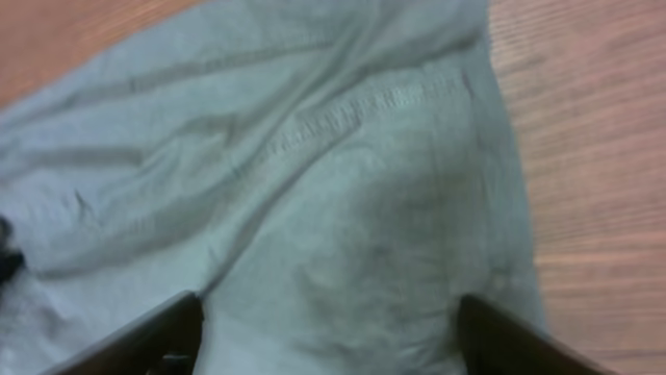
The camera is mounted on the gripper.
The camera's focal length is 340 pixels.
**What's the z-distance of pixel (134, 355) from the camera?**
5.9 cm

**Give me the difference in range between pixel (121, 269) and pixel (395, 242), the first being farther.**
6.6 cm

**Need depth of pixel (134, 358) from the camera.**
5.9 cm

**How much distance separates the camera from pixel (435, 269)?**
23.4 cm

**Less than 40 cm between the lens and pixel (184, 21)?**
yes

